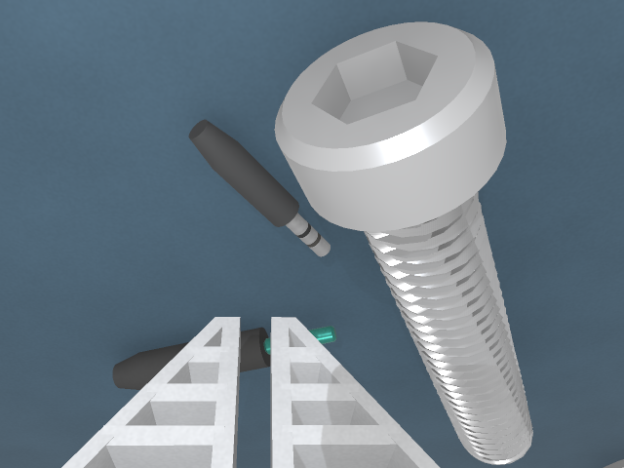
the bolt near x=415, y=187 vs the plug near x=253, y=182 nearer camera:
bolt
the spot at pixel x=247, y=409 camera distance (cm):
17.4
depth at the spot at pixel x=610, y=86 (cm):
9.9
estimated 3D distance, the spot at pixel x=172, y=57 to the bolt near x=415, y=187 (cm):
4.6
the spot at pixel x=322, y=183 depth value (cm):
7.4
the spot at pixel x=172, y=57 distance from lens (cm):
8.9
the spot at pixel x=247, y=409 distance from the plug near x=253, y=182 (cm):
9.8
